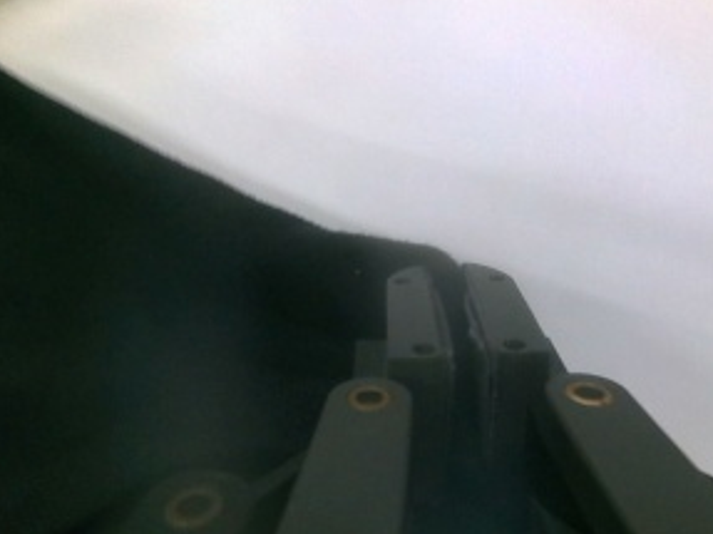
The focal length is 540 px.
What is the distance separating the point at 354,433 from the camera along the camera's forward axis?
0.065 metres

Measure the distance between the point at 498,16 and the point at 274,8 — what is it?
0.126m

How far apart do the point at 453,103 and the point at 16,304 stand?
0.187 meters

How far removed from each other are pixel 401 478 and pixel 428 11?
0.267 metres

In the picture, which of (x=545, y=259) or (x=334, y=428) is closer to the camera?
(x=334, y=428)

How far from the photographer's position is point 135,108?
275mm

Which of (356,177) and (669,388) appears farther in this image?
(356,177)

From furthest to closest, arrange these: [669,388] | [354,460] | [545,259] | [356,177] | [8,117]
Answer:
[8,117], [356,177], [545,259], [669,388], [354,460]

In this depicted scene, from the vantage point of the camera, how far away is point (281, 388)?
164 mm

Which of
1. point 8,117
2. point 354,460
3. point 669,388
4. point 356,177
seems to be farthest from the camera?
point 8,117

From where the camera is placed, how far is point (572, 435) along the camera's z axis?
62 millimetres

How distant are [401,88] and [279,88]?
0.060 m

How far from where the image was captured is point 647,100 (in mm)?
204

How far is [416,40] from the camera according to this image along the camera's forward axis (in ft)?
0.853

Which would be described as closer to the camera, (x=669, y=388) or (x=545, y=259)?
(x=669, y=388)

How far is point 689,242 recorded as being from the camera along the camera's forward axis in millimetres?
163

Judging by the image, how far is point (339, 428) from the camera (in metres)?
0.066

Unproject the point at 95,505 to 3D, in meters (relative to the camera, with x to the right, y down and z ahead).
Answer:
(-0.069, 0.064, 0.147)

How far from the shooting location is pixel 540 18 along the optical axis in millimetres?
250

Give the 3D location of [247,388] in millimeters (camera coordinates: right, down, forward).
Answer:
(-33, 37, 166)

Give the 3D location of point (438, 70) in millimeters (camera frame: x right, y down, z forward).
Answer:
(37, -89, 243)

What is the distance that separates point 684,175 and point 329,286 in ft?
0.421
